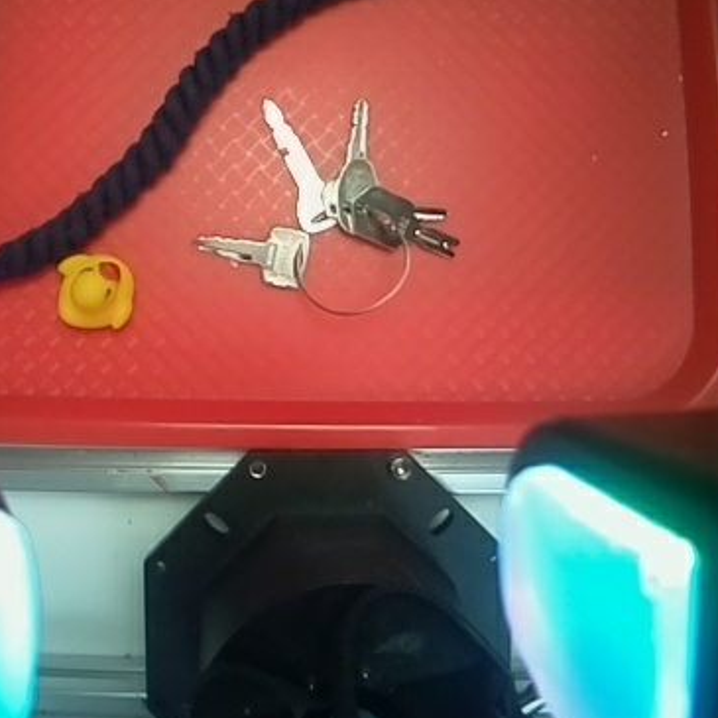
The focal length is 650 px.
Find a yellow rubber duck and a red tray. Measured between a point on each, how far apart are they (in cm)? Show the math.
Yellow rubber duck: pixel (93, 294), depth: about 26.6 cm
Red tray: pixel (602, 335), depth: about 28.3 cm
Gap across the image: about 22.0 cm
Depth gap = 28.3 - 26.6 = 1.7 cm
Straight-line distance = sqrt(gap across the image^2 + depth gap^2) = sqrt(22.0^2 + 1.7^2) = 22.1 cm
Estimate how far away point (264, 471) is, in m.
0.266
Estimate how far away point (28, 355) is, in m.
0.281
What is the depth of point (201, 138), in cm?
28.7
